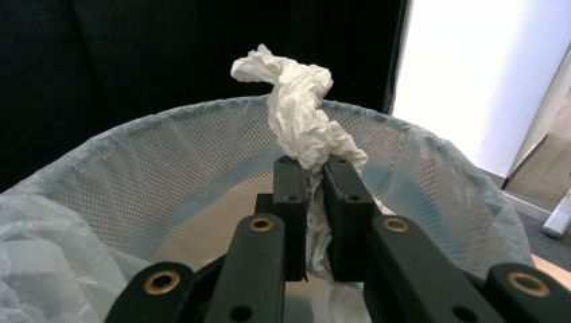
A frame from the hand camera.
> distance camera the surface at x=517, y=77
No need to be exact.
The distance from the camera to the surface at x=517, y=77 is 4 feet.
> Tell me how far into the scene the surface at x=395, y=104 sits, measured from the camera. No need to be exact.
From the lens, the surface at x=395, y=104 is about 6 feet away.
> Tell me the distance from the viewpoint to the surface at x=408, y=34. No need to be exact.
The estimated depth of the surface at x=408, y=34 from the camera is 5 feet.
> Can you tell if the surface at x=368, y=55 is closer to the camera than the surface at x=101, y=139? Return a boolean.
False
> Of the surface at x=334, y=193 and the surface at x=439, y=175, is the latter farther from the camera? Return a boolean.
True
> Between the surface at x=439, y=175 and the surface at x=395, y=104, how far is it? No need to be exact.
The distance of the surface at x=395, y=104 from the surface at x=439, y=175 is about 6 feet.
